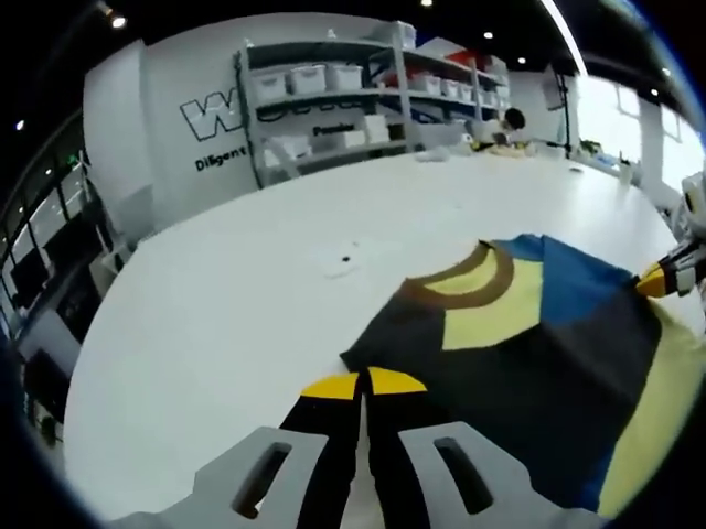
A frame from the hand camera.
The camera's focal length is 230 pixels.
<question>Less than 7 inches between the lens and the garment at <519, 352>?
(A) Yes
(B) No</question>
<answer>A</answer>
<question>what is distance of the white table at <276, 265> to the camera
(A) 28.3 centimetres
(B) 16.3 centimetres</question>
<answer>A</answer>
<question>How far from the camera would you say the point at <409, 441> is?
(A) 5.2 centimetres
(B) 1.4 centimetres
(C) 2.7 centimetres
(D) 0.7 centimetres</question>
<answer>A</answer>
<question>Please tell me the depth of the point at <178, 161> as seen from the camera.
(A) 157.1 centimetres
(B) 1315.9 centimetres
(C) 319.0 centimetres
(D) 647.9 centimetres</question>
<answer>A</answer>
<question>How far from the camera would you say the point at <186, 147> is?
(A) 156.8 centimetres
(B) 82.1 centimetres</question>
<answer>A</answer>
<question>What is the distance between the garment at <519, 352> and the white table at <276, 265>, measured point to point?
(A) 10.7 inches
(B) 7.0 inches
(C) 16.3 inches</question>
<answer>A</answer>
